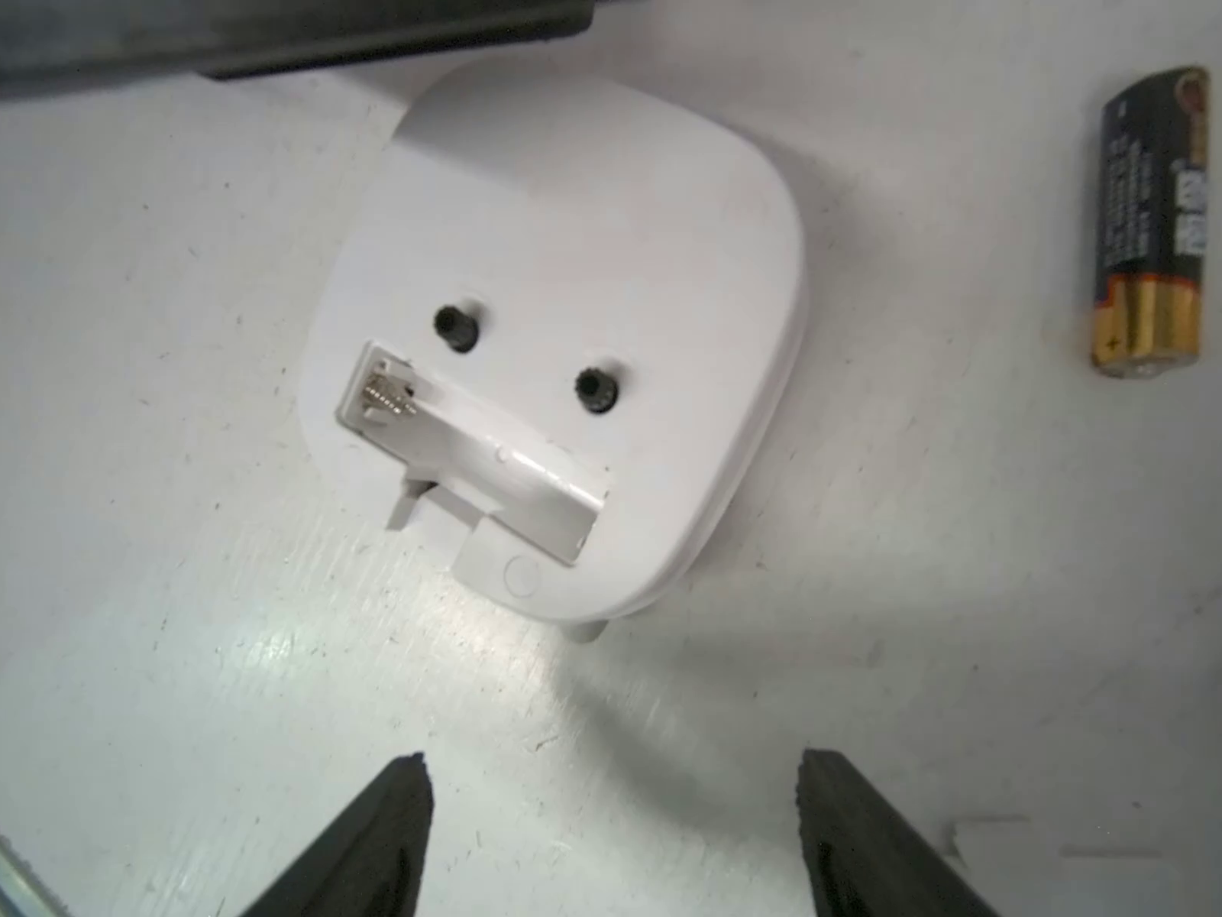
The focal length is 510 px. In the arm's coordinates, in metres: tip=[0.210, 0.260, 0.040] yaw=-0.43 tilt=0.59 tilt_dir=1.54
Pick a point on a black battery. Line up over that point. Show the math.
Black battery: at (1154, 221)
Where the gripper would land: (614, 714)
Offset right in the picture ≈ 0.102 m
Offset up in the picture ≈ 0.094 m
Picture right, in the arm's axes = (cos(yaw), sin(yaw)) = (cos(-0.43), sin(-0.43)) = (0.909, -0.417)
Picture up, in the arm's axes = (-sin(yaw), cos(yaw)) = (0.417, 0.909)
Move = offset right × picture right + offset up × picture up = 0.102 × (0.909, -0.417) + 0.094 × (0.417, 0.909) = (0.132, 0.043) m
New position = tip + move = (0.210, 0.260) + (0.132, 0.043) = (0.342, 0.303) m
Distance to move = √(0.132² + 0.043²) = 0.139 m
Lined up before moving (within 0.02 m)? 0.139 ≥ 0.02, so no
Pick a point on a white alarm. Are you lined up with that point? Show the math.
White alarm: at (573, 238)
Where the gripper would land: (614, 714)
Offset right in the picture ≈ 0.000 m
Offset up in the picture ≈ 0.091 m
Picture right, in the arm's axes = (cos(yaw), sin(yaw)) = (cos(-0.43), sin(-0.43)) = (0.909, -0.417)
Picture up, in the arm's axes = (-sin(yaw), cos(yaw)) = (0.417, 0.909)
Move = offset right × picture right + offset up × picture up = 0.000 × (0.909, -0.417) + 0.091 × (0.417, 0.909) = (0.038, 0.083) m
New position = tip + move = (0.210, 0.260) + (0.038, 0.083) = (0.248, 0.343) m
Distance to move = √(0.038² + 0.083²) = 0.091 m
Lined up (within 0.02 m)? 0.091 ≥ 0.02, so no
